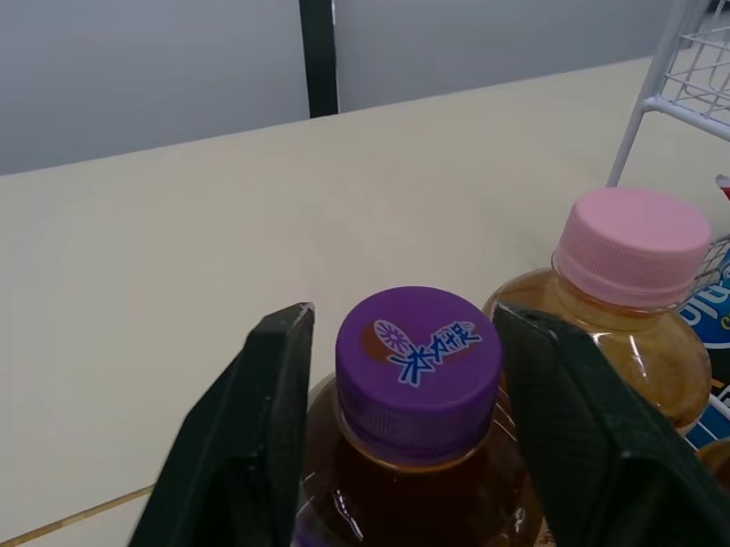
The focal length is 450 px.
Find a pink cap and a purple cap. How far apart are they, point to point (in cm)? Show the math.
Pink cap: at (632, 247), depth ≈ 9.3 cm
Purple cap: at (419, 352), depth ≈ 7.5 cm
Gap across the image ≈ 5.0 cm
Depth gap = 9.3 − 7.5 = 1.8 cm
Straight-line distance = √(gap across the image² + depth gap²) = √(5.0² + 1.8²) = 5.3 cm
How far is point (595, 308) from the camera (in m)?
0.104
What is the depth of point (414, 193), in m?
0.413
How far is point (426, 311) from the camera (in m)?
0.082
